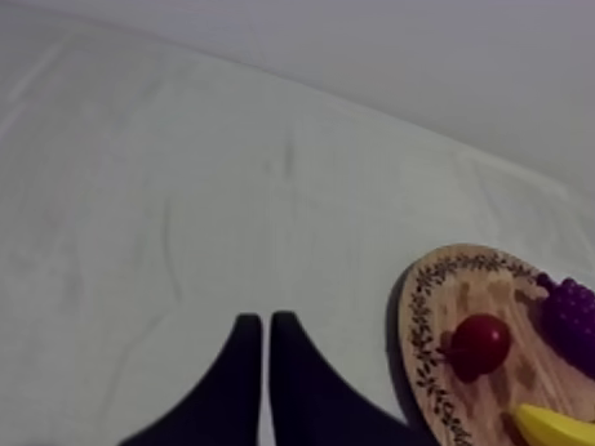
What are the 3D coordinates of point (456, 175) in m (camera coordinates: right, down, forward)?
(0.211, -0.062, 0.637)

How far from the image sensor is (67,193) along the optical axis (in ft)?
1.260

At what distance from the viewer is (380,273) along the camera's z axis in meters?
0.438

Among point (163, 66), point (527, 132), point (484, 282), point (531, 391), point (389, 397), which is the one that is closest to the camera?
point (389, 397)

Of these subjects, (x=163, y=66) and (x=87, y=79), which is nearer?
(x=87, y=79)

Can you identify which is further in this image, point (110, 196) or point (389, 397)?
point (110, 196)

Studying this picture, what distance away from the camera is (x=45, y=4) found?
2.004 feet

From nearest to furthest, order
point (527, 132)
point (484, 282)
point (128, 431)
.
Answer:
point (128, 431)
point (484, 282)
point (527, 132)

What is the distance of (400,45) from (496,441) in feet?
1.708

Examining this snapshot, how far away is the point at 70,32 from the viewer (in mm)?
585

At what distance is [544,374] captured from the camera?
407 millimetres

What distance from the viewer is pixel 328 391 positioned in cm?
8.3

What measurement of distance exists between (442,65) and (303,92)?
0.203m

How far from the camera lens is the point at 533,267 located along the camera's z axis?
53.5cm

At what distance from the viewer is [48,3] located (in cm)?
61.0

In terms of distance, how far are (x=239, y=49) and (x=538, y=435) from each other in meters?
0.586

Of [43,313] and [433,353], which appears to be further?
[433,353]

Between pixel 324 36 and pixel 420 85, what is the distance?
155 millimetres

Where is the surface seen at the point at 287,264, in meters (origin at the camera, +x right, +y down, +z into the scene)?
(-0.008, 0.034, 0.408)

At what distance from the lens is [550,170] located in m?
0.763

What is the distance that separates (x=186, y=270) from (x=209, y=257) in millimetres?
24

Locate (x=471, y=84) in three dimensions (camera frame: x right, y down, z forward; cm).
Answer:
(25.8, -20.3, 68.3)

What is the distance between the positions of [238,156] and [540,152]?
52.3 centimetres
